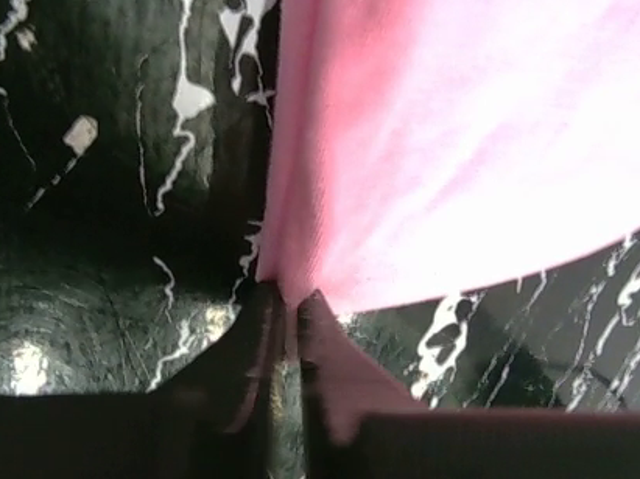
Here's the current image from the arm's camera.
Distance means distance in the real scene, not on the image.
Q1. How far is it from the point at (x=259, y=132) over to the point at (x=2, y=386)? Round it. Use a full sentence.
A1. The distance of the point at (x=259, y=132) from the point at (x=2, y=386) is about 0.07 m.

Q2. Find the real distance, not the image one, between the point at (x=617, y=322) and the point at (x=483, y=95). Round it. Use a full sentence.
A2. Going straight from the point at (x=617, y=322) to the point at (x=483, y=95) covers 0.22 m.

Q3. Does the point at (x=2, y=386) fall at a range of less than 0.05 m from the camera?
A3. no

